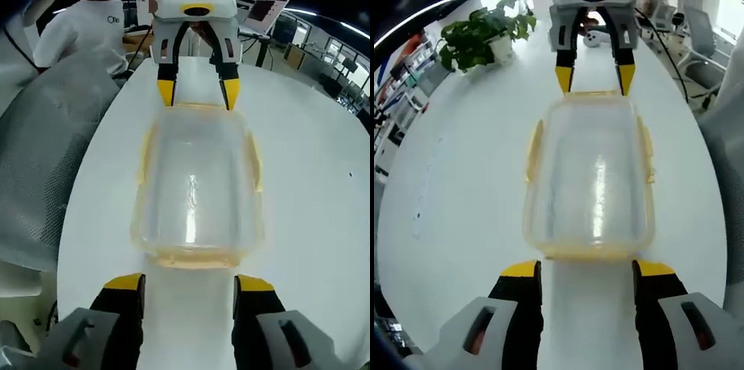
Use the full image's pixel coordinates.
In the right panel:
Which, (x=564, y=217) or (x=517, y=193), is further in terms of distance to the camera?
(x=517, y=193)

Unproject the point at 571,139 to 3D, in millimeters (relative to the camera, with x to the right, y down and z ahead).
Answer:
(18, -68, 236)

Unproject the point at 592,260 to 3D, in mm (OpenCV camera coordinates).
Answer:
(36, 87, 172)

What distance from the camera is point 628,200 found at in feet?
0.60

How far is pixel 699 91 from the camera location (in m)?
1.06

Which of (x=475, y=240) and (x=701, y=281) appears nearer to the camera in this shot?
(x=701, y=281)

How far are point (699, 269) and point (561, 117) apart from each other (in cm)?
30.9

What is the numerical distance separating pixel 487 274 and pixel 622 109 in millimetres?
331

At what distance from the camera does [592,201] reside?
19.5 cm

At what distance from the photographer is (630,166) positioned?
0.653ft

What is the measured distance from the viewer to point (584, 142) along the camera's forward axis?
0.750ft

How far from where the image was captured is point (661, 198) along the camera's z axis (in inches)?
6.98

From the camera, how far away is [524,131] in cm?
27.3

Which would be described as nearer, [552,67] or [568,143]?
[568,143]

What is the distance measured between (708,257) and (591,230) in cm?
16.6

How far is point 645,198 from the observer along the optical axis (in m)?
0.18

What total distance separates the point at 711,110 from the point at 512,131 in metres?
0.37
